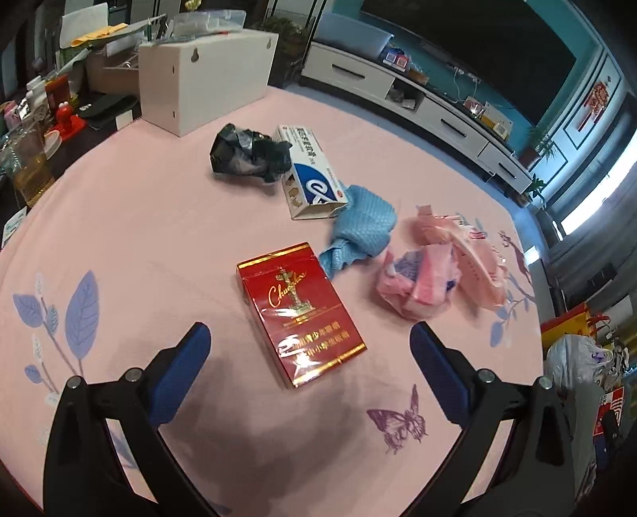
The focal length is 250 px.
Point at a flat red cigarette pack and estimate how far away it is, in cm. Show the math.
Position in the image: (301, 312)
Edge pixels: (264, 254), (329, 370)
Span in the image = sqrt((329 - 264)**2 + (370 - 254)**2) = 133 px
Physical span ~ 8.8 cm
Depth = focal length * physical span / span in the image = 250 * 8.8 / 133 = 16.5 cm
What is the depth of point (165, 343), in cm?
13.6
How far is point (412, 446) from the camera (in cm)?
13.8
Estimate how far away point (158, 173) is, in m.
0.206
